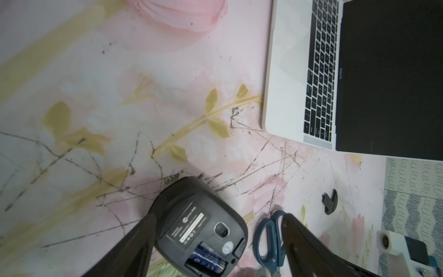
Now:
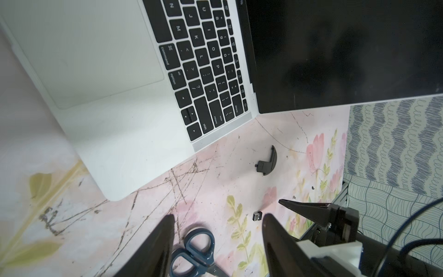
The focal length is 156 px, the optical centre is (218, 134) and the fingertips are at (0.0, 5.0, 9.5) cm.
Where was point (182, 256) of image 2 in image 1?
[265, 230]
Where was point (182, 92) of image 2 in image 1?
[308, 99]
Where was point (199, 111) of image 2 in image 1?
[311, 117]
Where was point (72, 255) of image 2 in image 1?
[227, 149]
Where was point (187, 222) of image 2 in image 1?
[277, 199]
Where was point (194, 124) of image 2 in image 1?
[307, 123]
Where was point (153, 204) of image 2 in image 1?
[270, 160]
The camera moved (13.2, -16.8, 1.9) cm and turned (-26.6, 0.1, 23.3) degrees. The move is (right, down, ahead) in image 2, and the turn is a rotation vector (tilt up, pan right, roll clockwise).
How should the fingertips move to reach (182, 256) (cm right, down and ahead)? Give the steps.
Match in image 1: (265, 230)
Lens distortion: small
With the camera's turn undone = (265, 230) rotated by (26.6, -0.1, -23.3) degrees = (275, 127)
Parallax in y = 127 − 256 = -129 px
Pixels from centre = 127 − 134 = -7 px
Depth = (focal length × move down − pixels from centre × move ahead) / parallax = (156 × (-16.8) − (-7) × 1.9) / (-129) = (-2620.8 − (-13.3)) / (-129) = -2607.5 / (-129) = 20.2 cm
Right of the camera ≈ -4.7 cm
Down from the camera ≈ 14.8 cm
Offset = (right, down, depth) − fingertips = (-4.7, 14.8, 20.2) − (0.0, 5.0, 9.5) = (-4.7, 9.8, 10.7) cm
If I closed now, would that point be between the fingertips? no
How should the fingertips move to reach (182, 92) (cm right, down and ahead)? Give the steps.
Match in image 1: (308, 99)
Lens distortion: small
With the camera's turn undone = (308, 99) rotated by (26.6, -0.1, -23.3) degrees = (292, -41)
Parallax in y = -41 − 92 = -133 px
Pixels from centre = -41 − 134 = -175 px
Depth = (focal length × move down − pixels from centre × move ahead) / parallax = (156 × (-16.8) − (-175) × 1.9) / (-133) = (-2620.8 − (-332.5)) / (-133) = -2288.3 / (-133) = 17.2 cm
Right of the camera ≈ -4.0 cm
Down from the camera ≈ -4.3 cm
Offset = (right, down, depth) − fingertips = (-4.0, -4.3, 17.2) − (0.0, 5.0, 9.5) = (-4.0, -9.3, 7.7) cm
If I closed now, would that point be between the fingertips? no
